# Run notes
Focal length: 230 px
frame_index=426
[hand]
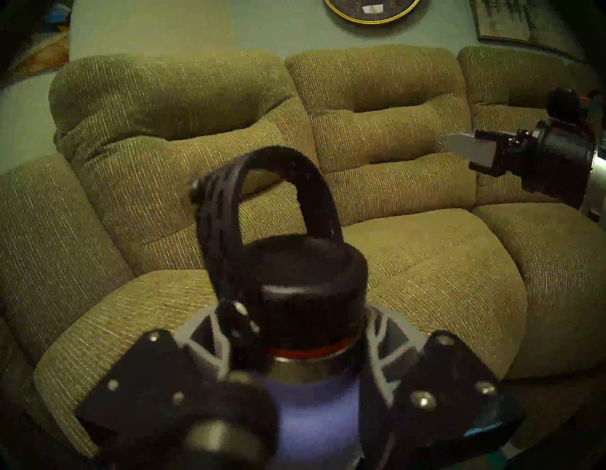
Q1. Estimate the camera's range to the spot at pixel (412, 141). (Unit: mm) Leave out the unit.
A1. 814

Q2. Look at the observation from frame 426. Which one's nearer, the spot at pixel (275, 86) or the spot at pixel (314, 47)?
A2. spot at pixel (275, 86)

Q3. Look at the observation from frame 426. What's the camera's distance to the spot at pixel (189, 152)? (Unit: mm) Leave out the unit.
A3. 520

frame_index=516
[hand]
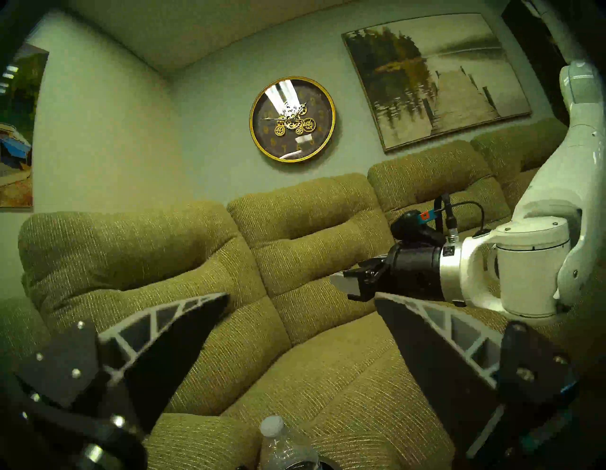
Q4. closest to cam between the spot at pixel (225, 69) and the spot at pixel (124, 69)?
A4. spot at pixel (124, 69)

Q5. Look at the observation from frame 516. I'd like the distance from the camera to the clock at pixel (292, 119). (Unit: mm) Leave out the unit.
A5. 1515

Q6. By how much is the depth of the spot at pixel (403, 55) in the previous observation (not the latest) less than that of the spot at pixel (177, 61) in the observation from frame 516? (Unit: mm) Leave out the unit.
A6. 837

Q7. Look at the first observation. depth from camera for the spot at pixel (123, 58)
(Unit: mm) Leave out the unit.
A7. 408

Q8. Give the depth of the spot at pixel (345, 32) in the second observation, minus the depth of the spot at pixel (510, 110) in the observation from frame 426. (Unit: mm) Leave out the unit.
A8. 716

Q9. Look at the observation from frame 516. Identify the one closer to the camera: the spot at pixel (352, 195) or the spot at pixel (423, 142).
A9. spot at pixel (352, 195)

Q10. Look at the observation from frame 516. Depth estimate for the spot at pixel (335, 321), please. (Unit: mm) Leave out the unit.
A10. 889

